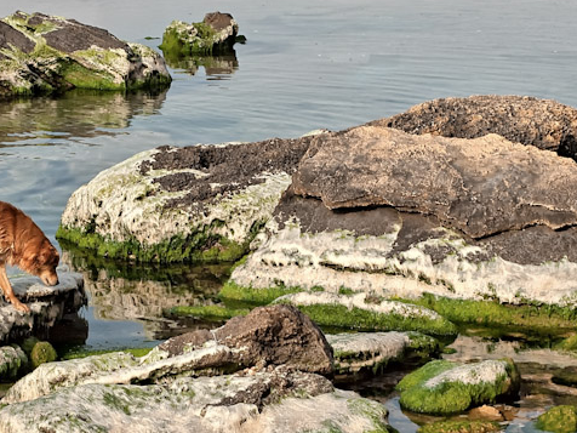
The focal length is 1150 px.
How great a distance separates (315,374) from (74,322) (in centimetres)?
419

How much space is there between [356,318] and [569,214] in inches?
125

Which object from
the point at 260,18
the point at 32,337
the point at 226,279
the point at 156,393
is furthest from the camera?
the point at 260,18

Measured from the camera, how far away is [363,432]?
11181 mm

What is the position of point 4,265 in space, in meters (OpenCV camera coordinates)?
(-3.46, 0.59, 13.81)

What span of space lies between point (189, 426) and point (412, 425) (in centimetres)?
244

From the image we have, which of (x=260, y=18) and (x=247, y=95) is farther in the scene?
(x=260, y=18)

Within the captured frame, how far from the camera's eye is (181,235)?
56.8 ft

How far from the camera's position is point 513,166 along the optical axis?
52.2 feet

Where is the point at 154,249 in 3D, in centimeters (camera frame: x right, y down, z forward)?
(-204, 50, 1738)

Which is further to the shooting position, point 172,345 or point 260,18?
point 260,18

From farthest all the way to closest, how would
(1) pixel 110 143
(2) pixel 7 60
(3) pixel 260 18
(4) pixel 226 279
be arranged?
(3) pixel 260 18 > (2) pixel 7 60 > (1) pixel 110 143 > (4) pixel 226 279

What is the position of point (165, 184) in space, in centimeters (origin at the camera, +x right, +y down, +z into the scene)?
(-190, -49, 1773)

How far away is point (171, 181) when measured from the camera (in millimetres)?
17812

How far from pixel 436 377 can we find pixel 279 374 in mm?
1813

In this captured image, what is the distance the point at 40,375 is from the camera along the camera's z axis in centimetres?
1184

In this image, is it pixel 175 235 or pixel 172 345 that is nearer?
pixel 172 345

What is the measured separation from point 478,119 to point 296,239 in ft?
12.1

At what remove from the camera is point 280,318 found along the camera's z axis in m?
12.4

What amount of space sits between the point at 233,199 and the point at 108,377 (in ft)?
19.8

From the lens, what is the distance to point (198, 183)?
17.8 meters

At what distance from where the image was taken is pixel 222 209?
56.8 ft

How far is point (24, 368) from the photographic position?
13111 mm
